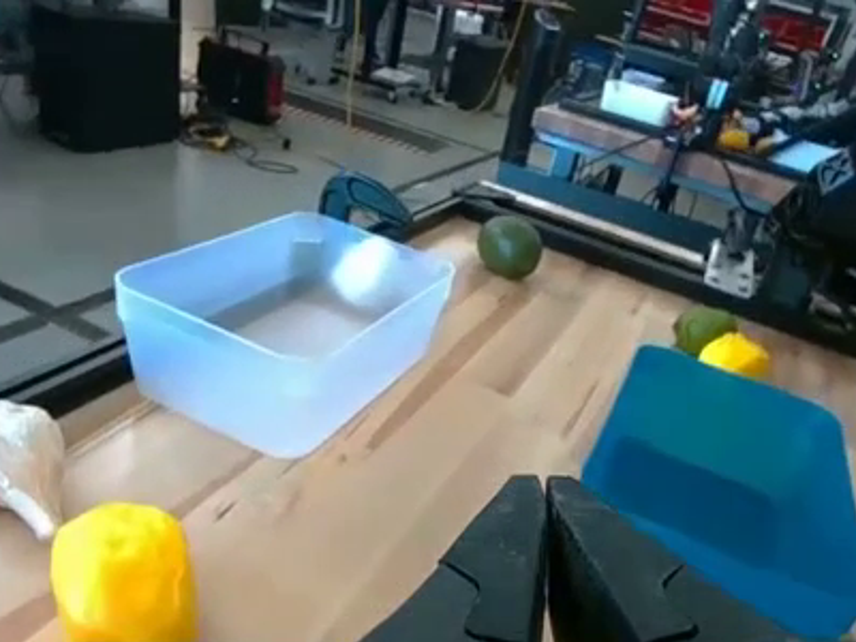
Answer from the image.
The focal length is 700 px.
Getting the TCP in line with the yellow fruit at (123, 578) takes one hundred thirty-three millimetres to the left and eighty-three millimetres down.
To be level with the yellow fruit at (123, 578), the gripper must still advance one hundred millimetres.
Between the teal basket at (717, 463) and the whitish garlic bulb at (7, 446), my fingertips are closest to the whitish garlic bulb.
